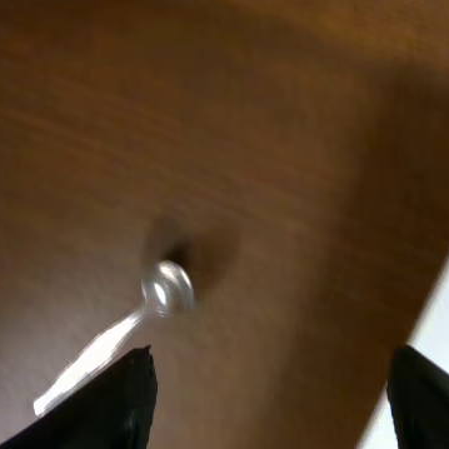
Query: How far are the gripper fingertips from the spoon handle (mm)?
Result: Close to 154 mm.
